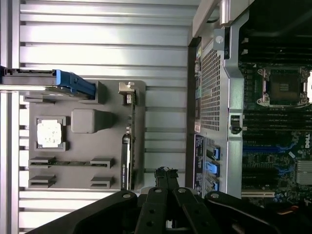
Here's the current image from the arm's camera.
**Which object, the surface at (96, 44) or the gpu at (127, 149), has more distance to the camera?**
the surface at (96, 44)

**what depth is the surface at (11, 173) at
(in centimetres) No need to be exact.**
about 37 centimetres

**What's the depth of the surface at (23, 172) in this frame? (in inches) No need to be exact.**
about 15 inches

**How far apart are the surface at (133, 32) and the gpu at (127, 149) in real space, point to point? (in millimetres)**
about 224 millimetres

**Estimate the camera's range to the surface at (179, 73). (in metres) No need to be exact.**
about 0.37 metres

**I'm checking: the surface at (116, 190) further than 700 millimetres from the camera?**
nope

